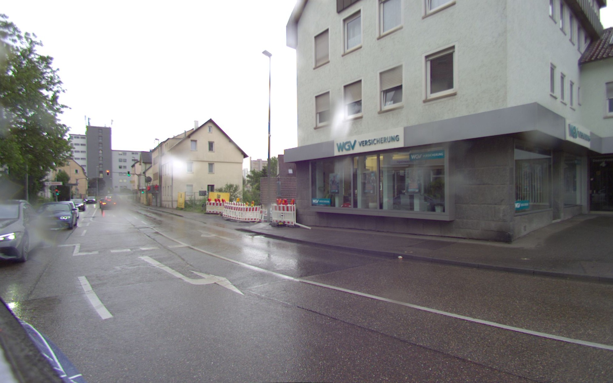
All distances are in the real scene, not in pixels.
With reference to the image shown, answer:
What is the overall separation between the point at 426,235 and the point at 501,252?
8.10ft

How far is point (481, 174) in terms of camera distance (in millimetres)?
9298

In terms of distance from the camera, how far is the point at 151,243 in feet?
38.2

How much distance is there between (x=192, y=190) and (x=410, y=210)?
35.9 m

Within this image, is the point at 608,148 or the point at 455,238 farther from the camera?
the point at 608,148

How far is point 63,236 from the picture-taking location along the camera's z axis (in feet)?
46.3

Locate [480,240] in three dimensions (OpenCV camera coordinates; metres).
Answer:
(5.21, 1.43, 9.31)

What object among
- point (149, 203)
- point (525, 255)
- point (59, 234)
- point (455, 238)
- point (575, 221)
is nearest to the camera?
point (525, 255)

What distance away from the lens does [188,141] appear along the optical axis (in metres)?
41.6

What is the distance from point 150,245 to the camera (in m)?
10.8

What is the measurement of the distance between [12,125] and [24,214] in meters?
22.3

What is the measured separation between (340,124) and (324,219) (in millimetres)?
4194

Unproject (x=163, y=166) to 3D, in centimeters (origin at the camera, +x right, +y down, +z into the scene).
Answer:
(-2030, -341, 4672)

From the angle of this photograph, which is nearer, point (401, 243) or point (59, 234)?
point (401, 243)

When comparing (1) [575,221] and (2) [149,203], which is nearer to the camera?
(1) [575,221]

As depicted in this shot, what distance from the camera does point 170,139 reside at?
49.2 metres

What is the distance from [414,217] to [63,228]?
1800cm

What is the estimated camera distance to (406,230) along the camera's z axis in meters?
11.2

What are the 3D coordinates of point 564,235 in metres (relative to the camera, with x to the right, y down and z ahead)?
(7.54, 1.27, 9.14)

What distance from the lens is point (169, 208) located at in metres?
42.5

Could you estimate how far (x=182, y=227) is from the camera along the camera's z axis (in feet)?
135

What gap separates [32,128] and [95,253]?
2490 cm

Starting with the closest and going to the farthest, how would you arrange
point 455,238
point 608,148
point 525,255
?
1. point 525,255
2. point 455,238
3. point 608,148
